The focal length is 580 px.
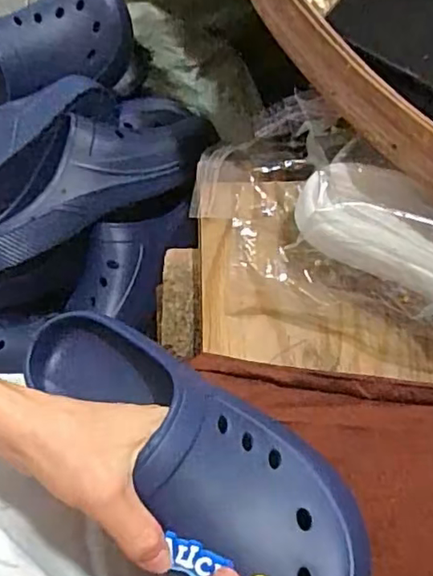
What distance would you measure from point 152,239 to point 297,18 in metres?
0.31

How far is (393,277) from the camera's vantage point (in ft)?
1.30

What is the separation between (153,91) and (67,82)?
0.27 m

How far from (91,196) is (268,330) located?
0.986 ft

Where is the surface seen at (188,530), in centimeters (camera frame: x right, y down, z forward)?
(-1.4, 12.9, 30.5)

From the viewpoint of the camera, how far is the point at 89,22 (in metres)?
0.71

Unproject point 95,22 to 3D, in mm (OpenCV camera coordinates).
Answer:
(-136, -308, 707)

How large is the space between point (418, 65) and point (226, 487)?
1.095 feet

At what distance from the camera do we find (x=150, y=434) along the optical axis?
315mm

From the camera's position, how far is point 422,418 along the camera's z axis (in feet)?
1.31

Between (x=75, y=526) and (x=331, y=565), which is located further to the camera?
(x=75, y=526)

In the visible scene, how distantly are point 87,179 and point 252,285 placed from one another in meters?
0.28

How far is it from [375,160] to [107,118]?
35.1cm

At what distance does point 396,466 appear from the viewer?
1.273ft

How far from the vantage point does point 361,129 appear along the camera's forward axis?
400 mm

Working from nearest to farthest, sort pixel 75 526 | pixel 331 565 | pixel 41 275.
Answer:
pixel 331 565 → pixel 75 526 → pixel 41 275

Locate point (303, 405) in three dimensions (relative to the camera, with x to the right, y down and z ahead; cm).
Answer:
(6.3, 8.4, 40.5)

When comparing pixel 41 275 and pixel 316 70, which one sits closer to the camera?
pixel 316 70

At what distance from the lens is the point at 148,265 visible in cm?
65.1

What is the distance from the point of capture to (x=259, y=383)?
414 mm

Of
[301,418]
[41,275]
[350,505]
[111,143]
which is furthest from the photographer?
[41,275]

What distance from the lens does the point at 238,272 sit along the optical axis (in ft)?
1.45

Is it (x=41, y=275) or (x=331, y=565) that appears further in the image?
(x=41, y=275)
